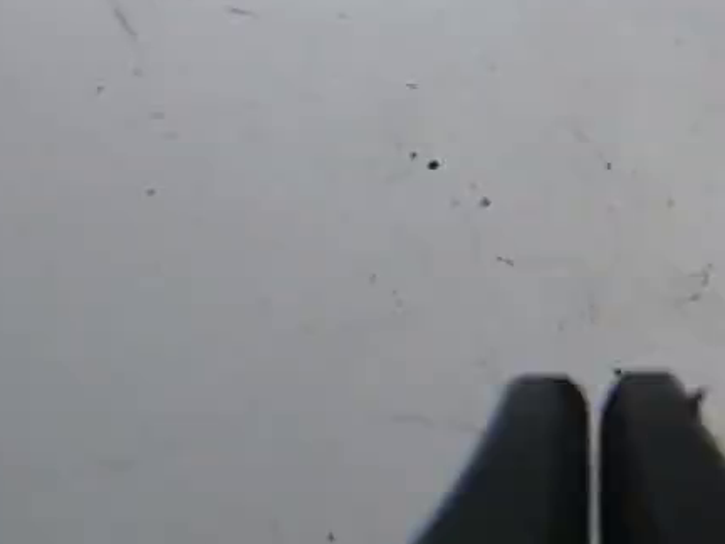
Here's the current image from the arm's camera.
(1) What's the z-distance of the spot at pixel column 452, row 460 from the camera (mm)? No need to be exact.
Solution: The spot at pixel column 452, row 460 sits about 246 millimetres away.
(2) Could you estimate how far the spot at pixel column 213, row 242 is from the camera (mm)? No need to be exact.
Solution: I'd estimate 247 millimetres.
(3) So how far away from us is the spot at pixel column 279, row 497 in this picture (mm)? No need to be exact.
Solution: I'd estimate 242 millimetres.
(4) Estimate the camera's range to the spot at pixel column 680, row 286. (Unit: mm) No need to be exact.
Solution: Approximately 255 millimetres.
